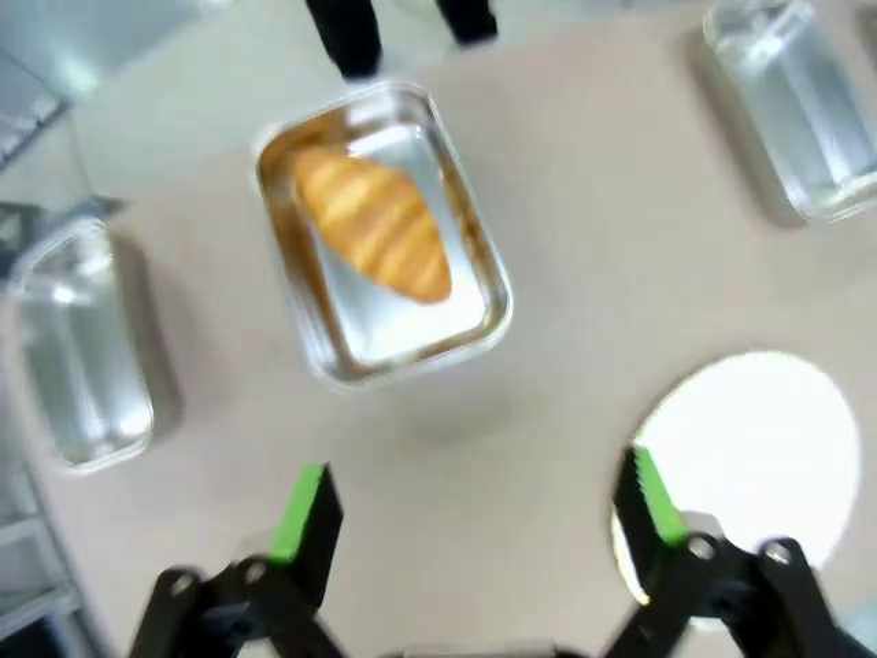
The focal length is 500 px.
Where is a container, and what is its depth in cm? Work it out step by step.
Location: (363, 332)
Opposite edges: (333, 105), (425, 368)
Size in the image = √((425 - 333)² + (368 - 105)²) = 279 px
Actual size ≈ 19.0 cm
Depth = focal length · actual size / size in the image = 500 · 19.0 / 279 = 34.1 cm
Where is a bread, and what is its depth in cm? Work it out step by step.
Location: (370, 213)
Opposite edges: (341, 256), (413, 184)
Size in the image = √((413 - 341)² + (256 - 184)²) = 102 px
Actual size ≈ 6.6 cm
Depth = focal length · actual size / size in the image = 500 · 6.6 / 102 = 32.4 cm
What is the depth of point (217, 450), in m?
0.359
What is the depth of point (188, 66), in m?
1.368
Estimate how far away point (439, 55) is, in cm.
128.3
